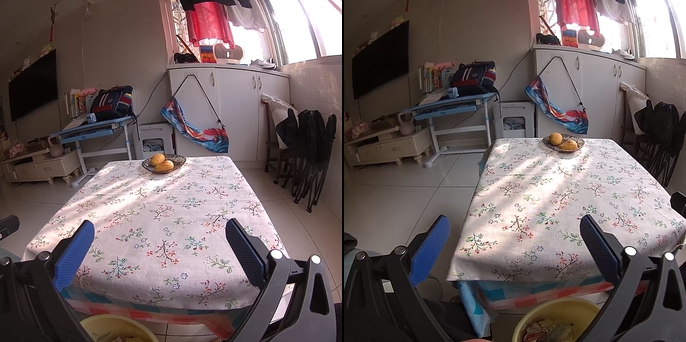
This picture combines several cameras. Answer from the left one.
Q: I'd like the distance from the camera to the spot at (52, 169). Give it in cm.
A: Depth: 145.5 cm.
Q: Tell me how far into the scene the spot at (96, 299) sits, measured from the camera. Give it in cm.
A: 24.0 cm from the camera.
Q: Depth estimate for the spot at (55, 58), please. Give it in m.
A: I'd say 1.225 m.
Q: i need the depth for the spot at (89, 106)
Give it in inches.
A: It's 56.8 in away.
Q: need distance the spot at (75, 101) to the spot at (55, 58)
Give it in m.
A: approx 0.791 m
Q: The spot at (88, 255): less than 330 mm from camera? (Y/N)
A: Y
